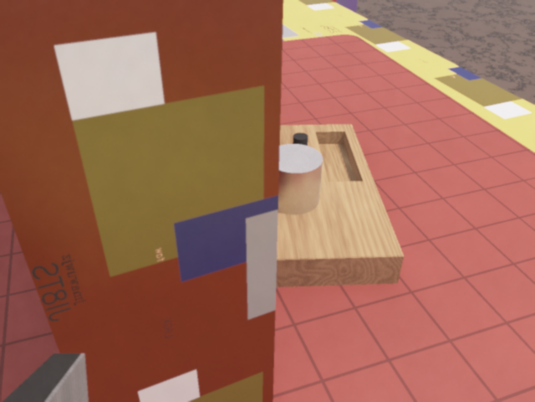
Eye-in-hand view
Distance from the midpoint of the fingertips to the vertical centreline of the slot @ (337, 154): 8.2 in
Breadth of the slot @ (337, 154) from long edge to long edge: 0.8 in
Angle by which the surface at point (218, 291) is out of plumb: 0 degrees
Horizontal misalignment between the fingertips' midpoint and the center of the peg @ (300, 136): 7.8 in
